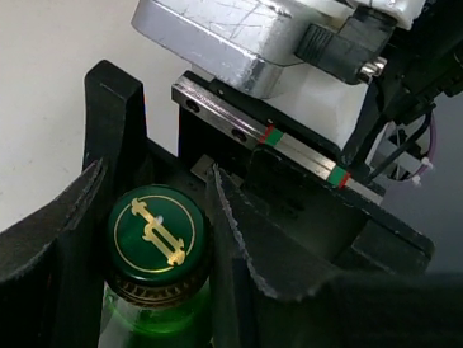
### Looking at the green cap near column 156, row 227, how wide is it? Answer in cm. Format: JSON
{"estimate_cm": 2.3}

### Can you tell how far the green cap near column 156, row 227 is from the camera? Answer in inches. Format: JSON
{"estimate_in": 4.5}

